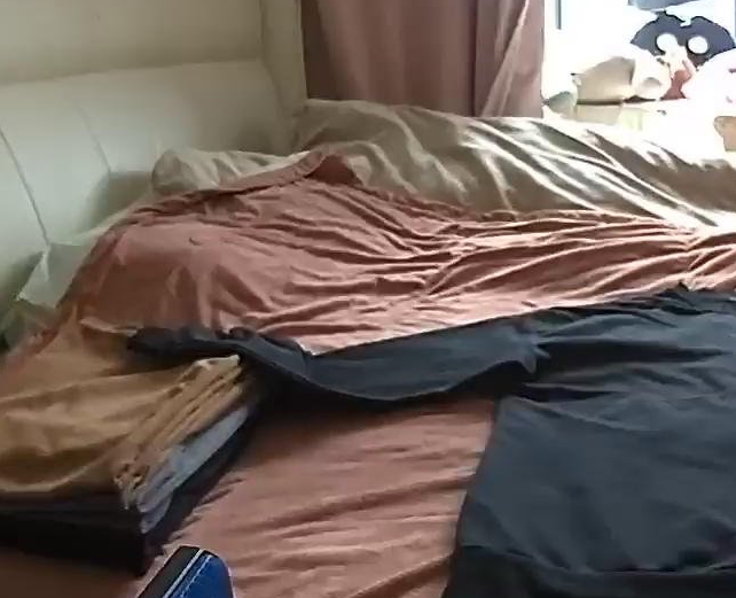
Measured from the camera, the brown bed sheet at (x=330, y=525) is 51.1 cm away.
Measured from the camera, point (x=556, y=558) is 41.9 cm away.
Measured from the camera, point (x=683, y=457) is 52.6 cm away.
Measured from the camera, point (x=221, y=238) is 106.6 cm away.
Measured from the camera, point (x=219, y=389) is 62.2 cm away.
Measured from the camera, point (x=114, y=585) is 46.7 cm away.
